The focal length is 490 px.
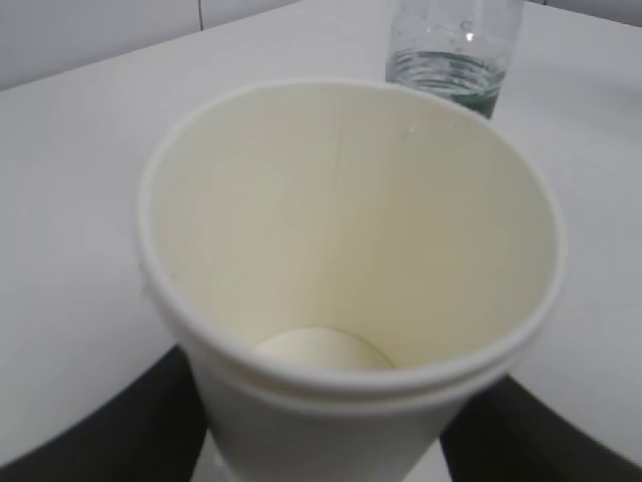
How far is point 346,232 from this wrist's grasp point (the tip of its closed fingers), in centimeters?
3.5

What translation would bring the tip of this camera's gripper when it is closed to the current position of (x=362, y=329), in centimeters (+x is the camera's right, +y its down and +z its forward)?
(1.1, 0.3, 4.1)

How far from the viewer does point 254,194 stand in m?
0.121

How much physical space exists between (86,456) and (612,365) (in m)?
0.215

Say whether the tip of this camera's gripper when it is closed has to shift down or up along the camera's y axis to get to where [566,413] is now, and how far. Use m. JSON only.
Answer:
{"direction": "down", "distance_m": 0.042}

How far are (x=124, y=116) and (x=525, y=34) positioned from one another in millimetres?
454

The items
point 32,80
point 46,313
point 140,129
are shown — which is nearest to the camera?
point 46,313

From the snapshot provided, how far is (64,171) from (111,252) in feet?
0.286

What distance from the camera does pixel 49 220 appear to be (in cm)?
26.6

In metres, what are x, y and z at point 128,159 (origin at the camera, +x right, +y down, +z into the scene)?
(-0.123, -0.042, 0.319)

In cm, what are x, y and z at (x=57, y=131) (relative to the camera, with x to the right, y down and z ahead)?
(-18.0, -6.4, 34.0)

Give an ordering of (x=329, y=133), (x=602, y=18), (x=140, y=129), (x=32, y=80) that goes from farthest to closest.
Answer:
(x=602, y=18) → (x=32, y=80) → (x=140, y=129) → (x=329, y=133)

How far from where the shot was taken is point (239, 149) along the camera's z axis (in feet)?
0.365

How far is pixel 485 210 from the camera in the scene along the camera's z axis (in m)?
0.104

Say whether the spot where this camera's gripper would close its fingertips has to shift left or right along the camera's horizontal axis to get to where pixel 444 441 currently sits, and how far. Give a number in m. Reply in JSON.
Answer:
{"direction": "right", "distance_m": 0.026}

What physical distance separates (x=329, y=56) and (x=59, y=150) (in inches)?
10.55

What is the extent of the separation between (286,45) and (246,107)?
42.1cm

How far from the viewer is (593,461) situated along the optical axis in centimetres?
7.1

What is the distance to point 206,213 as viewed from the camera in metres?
0.109

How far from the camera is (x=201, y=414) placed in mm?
107

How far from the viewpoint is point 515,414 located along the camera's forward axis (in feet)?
0.274

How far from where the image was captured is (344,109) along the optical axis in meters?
0.115

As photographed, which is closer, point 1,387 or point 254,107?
point 254,107

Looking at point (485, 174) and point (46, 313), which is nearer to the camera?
point (485, 174)

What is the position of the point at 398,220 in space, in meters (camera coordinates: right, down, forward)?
(0.020, -0.001, 0.128)

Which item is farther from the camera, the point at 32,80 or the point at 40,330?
the point at 32,80

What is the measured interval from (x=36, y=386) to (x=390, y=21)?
1.743 ft
